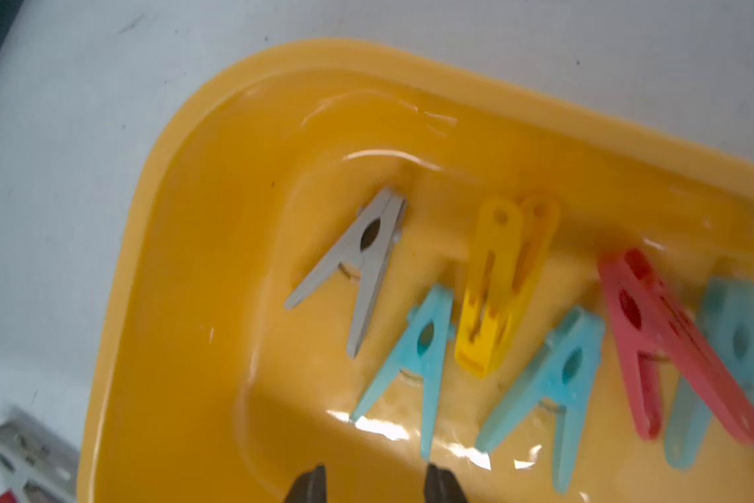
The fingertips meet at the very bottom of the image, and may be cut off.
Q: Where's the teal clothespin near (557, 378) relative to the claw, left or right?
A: Looks like right.
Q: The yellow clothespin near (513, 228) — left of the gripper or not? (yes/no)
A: no
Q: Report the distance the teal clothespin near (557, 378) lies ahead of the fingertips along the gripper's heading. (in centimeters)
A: Around 4.7 centimeters forward.
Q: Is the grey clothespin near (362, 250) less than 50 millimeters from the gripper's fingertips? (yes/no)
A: no
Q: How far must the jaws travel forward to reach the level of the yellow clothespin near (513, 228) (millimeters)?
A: 58 millimeters ahead.
